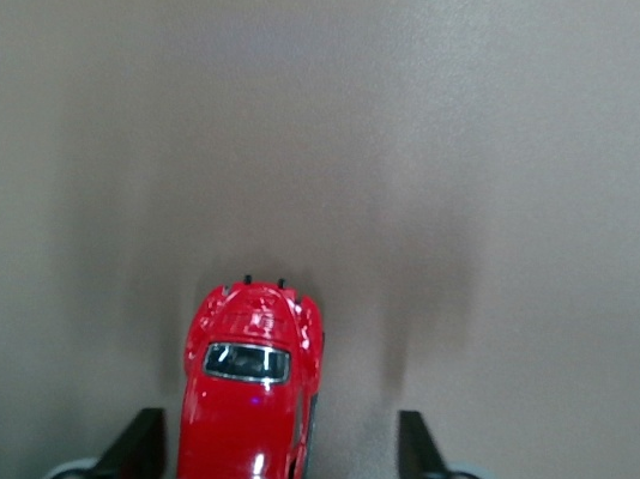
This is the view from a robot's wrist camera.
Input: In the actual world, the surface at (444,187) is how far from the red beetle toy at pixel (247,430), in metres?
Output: Approximately 0.098 metres
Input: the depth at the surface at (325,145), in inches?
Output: Approximately 6.1 inches
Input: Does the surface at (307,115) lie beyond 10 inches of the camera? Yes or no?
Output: No
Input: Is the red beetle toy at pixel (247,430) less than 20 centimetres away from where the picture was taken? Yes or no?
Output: Yes
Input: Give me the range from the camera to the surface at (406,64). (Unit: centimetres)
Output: Approximately 15.4 centimetres
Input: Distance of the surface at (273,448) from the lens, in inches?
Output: Approximately 4.8 inches
